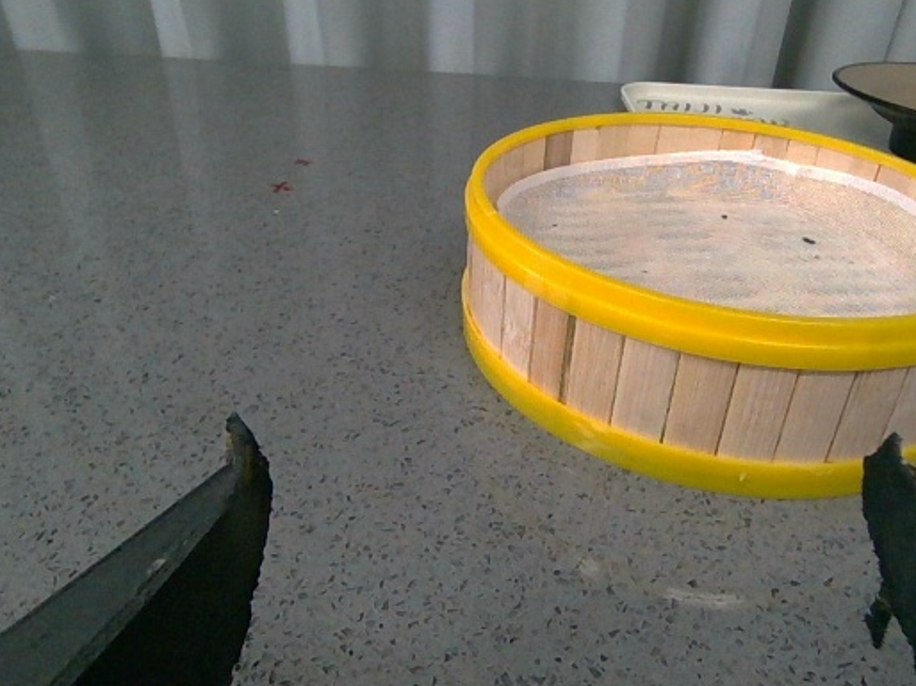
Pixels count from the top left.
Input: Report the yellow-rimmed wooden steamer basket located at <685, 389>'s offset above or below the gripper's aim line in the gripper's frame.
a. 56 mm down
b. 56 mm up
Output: a. 56 mm down
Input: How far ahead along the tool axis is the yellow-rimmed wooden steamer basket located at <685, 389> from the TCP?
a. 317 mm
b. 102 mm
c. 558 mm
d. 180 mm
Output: b. 102 mm
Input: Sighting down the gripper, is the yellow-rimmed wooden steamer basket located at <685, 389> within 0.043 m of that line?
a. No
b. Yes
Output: a. No
